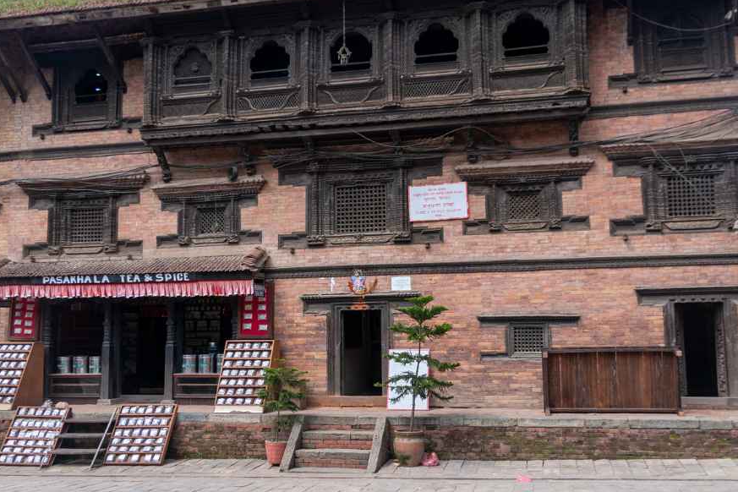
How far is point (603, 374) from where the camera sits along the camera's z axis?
564 inches

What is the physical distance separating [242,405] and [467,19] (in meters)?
9.57

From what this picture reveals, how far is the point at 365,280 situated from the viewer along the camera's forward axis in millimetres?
17126

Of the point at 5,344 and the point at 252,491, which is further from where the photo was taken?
the point at 5,344

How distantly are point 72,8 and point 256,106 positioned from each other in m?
4.97

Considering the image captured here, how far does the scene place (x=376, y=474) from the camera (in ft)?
44.0

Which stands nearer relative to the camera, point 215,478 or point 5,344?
point 215,478

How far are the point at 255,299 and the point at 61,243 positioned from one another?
210 inches

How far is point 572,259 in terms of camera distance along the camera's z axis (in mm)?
16220

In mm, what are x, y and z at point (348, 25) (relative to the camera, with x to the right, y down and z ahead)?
(-459, -4977, 17428)

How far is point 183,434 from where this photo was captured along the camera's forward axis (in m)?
15.8

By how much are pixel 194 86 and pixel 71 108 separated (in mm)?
3565

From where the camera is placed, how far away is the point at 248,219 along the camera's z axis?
17.9 m

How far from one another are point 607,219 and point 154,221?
10357 millimetres

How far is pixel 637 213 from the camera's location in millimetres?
16146

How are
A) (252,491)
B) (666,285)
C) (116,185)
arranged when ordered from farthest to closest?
(116,185) > (666,285) > (252,491)

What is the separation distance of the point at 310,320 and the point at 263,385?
1.92 metres

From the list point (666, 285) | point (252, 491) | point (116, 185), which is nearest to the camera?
point (252, 491)

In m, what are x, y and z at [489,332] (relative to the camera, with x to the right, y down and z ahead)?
(2.55, 1.84, 16.43)

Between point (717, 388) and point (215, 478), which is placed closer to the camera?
point (215, 478)

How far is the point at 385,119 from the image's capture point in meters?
16.6

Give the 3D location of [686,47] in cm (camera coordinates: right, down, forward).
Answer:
(677, -422, 1646)

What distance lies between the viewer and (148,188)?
1851cm
